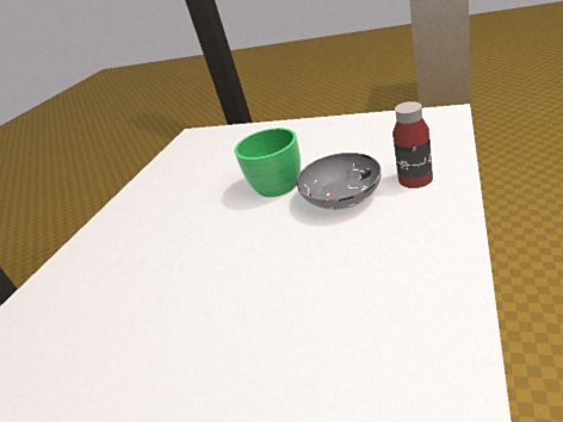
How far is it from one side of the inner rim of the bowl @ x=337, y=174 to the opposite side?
About 102 millimetres

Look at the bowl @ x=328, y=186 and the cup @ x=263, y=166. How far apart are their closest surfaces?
About 10 millimetres

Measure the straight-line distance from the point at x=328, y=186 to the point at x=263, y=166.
About 90 millimetres

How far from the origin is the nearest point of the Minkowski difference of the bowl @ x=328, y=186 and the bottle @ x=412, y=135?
About 20 millimetres

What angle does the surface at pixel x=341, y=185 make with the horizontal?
About 1°

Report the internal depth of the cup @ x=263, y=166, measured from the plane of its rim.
About 64 millimetres

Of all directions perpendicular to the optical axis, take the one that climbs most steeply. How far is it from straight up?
About 34°

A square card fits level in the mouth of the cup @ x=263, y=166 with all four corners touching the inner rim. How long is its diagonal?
About 76 millimetres

